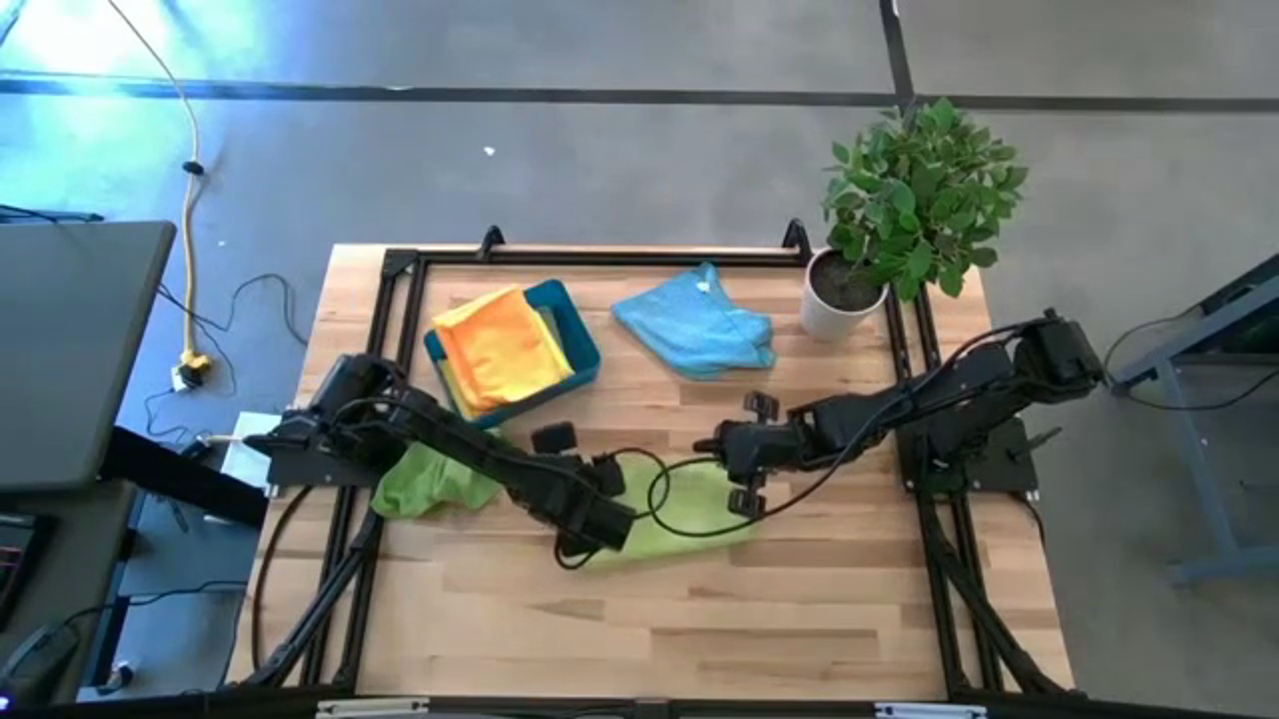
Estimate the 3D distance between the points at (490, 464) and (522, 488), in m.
0.045
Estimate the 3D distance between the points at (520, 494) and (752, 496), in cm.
33.9
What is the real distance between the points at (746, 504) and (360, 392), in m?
0.515
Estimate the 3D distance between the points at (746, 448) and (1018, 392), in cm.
30.4
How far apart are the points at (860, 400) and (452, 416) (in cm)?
46.9
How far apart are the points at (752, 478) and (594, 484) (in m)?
0.242
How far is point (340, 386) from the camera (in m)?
0.676
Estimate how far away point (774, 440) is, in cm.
76.8
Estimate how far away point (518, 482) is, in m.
0.712
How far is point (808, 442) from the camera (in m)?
0.784
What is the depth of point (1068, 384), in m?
0.668
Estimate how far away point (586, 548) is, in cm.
89.6
